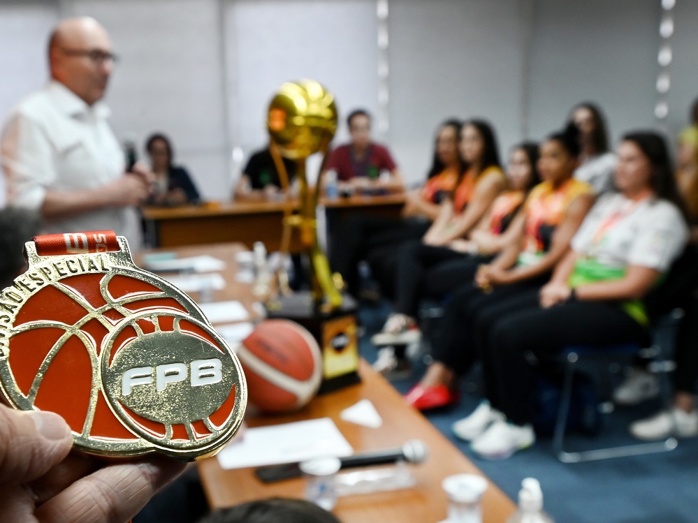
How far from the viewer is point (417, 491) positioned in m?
1.39

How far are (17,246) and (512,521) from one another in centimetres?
121

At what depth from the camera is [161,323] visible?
0.49m

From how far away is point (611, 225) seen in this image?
10.1ft

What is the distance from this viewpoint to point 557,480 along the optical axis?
2728 millimetres

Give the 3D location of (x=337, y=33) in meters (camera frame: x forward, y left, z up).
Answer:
(7.15, 0.12, 2.35)

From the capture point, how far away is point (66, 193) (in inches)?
86.1

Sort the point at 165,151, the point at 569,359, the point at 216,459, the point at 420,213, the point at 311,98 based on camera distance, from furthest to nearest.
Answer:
the point at 165,151 → the point at 420,213 → the point at 569,359 → the point at 311,98 → the point at 216,459

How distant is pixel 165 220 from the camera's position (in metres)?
4.88

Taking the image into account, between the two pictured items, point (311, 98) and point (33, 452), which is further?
point (311, 98)

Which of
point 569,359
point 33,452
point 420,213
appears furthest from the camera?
point 420,213

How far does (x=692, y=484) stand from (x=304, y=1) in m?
5.84

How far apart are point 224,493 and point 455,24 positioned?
6.92 meters

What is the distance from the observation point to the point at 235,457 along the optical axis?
1.55 metres

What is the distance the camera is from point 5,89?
6.45 m

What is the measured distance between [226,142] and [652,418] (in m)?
5.11

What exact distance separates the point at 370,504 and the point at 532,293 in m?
2.21

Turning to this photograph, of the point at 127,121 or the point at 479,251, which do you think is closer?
the point at 479,251

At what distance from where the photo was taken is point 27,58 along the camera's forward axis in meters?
6.47

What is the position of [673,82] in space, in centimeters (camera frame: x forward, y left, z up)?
(772, -358, 197)

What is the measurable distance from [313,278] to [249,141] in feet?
17.6

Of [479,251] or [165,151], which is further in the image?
[165,151]

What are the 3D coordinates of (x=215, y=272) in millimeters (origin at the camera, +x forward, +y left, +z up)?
(3333, 645, -54)
